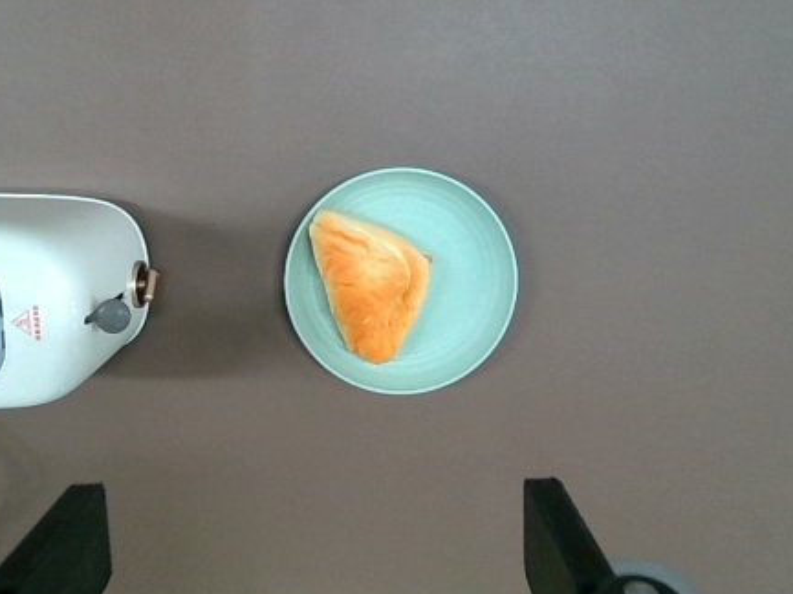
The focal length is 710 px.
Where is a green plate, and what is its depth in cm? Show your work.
Position in the image: (434, 211)
Endpoints: (284, 281), (517, 281)
Size in pixels = 517 - 284 = 233 px
Real size ~ 19.9 cm
Depth = focal length * real size / size in pixels = 710 * 19.9 / 233 = 60.6 cm
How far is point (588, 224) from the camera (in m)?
0.613
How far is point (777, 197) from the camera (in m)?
0.609
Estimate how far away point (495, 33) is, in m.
0.588
